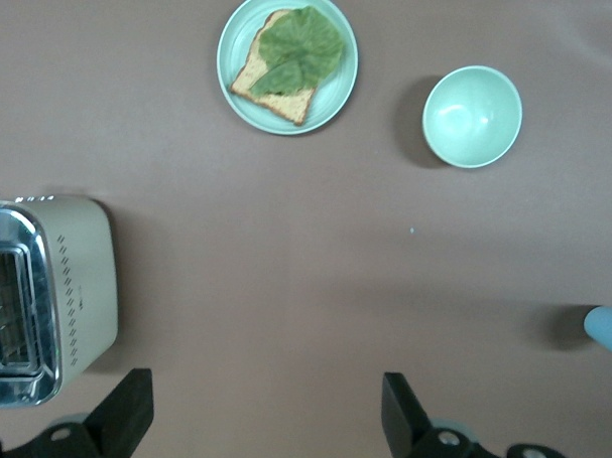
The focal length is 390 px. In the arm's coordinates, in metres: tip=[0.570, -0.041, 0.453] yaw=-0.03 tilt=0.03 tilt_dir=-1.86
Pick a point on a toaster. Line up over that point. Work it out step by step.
Toaster: pixel (41, 277)
Spot straight below the gripper: (288, 251)
Offset right in the image ≈ -0.281 m
Offset up in the image ≈ -0.001 m
Image right, in the arm's axes = (cos(yaw), sin(yaw)) = (cos(-0.03), sin(-0.03)) = (1.000, -0.030)
Image up, in the arm's axes = (-sin(yaw), cos(yaw)) = (0.030, 1.000)
Move = offset right × image right + offset up × image up = -0.281 × (1.000, -0.030) + (-0.001) × (0.030, 1.000) = (-0.281, 0.007) m
New position = tip + move = (0.570, -0.041) + (-0.281, 0.007) = (0.289, -0.034) m
Length of the move = √((-0.281)² + 0.007²) = 0.281 m
Lined up before moving (within 0.02 m)? 0.281 ≥ 0.02, so no
